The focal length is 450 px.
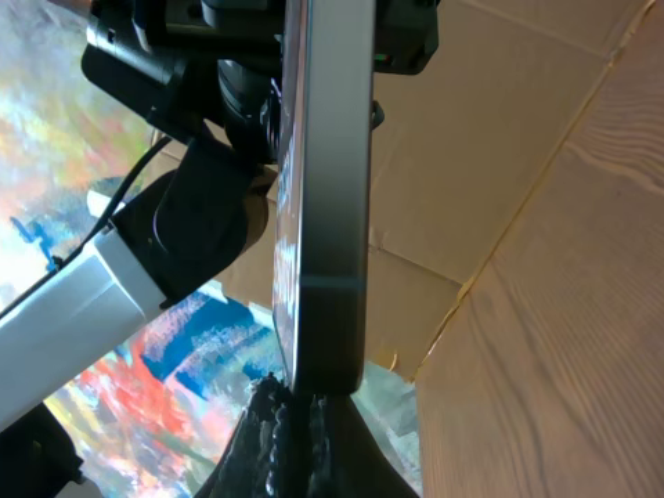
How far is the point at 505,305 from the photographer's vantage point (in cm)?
62.7

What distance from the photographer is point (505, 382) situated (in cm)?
53.4

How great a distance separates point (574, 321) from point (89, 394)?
3.406 feet

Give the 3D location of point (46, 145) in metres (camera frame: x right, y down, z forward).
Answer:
(-0.554, -0.200, 0.815)

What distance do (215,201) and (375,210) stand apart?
566 millimetres

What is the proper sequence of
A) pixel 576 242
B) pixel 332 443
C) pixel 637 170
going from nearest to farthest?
pixel 332 443, pixel 637 170, pixel 576 242

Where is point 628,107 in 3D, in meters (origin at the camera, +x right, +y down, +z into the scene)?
(0.340, -0.164, 0.549)

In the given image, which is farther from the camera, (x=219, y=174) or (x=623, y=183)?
(x=623, y=183)

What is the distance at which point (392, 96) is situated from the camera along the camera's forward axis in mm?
695

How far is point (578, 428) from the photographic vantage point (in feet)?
1.286

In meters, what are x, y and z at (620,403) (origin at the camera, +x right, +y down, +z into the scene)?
(0.217, 0.117, 0.362)

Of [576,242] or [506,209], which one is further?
[506,209]

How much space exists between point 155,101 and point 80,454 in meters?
1.205

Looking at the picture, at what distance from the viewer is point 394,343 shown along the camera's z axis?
845mm

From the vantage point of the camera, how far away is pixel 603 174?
534mm

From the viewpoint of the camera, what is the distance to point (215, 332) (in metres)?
0.913

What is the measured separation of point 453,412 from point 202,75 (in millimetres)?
559

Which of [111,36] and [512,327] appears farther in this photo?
[512,327]

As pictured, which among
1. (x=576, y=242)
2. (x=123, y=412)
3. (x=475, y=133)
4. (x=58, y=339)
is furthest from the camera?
(x=123, y=412)

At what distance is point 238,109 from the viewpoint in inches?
7.94

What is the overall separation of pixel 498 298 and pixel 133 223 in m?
0.555

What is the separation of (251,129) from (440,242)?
59.7 centimetres

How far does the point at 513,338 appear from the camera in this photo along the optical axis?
22.14 inches
